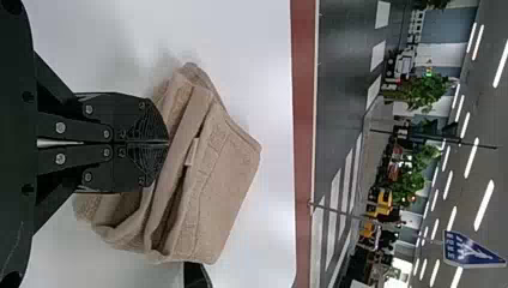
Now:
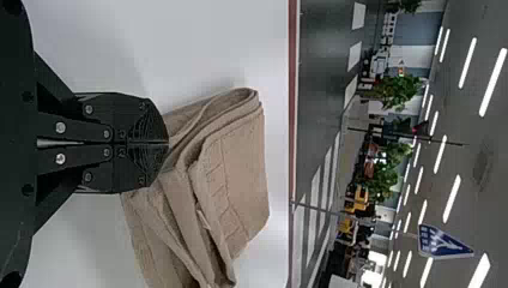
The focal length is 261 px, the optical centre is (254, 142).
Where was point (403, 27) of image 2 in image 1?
[431, 24]
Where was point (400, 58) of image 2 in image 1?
[428, 57]
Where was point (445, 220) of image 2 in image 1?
[476, 228]
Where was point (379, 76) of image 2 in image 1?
[404, 76]
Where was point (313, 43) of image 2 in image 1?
[332, 43]
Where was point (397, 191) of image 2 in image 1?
[423, 196]
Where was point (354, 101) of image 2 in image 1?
[377, 102]
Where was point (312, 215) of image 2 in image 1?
[331, 218]
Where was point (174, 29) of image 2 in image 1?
[172, 32]
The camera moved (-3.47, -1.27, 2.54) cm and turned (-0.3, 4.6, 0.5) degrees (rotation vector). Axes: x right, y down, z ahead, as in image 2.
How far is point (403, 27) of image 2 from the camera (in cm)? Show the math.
In image 1: (431, 24)
Lens distortion: small
Corrected for the turn = (431, 24) rotated by (0.3, -4.6, -0.5) degrees = (401, 27)
Shift in x = 401 − 403 = -2 px, too small to triangulate
Depth by eye ≈ 1131.1 cm
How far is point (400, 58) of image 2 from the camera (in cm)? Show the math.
In image 1: (428, 57)
Lens distortion: small
Corrected for the turn = (428, 57) rotated by (0.3, -4.6, -0.5) degrees = (399, 58)
Shift in x = 399 − 400 = -1 px, too small to triangulate
Depth by eye ≈ 1153.1 cm
